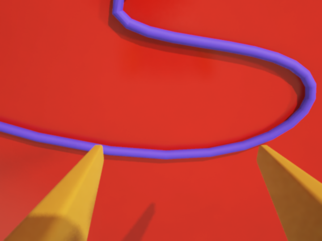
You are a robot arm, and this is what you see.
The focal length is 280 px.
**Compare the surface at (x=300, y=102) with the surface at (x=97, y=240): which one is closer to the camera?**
That would be the surface at (x=300, y=102).

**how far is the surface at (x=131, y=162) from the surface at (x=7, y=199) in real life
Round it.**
Close to 10 cm.

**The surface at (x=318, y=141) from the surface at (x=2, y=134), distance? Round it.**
20 cm

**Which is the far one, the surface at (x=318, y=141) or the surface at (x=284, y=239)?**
The surface at (x=284, y=239) is the more distant one.

